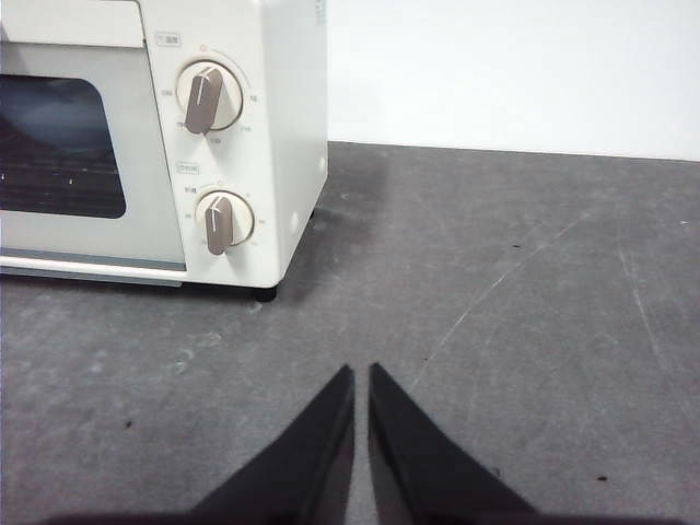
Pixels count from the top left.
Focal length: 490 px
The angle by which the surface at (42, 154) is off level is 90°.
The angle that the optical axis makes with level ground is 31°.
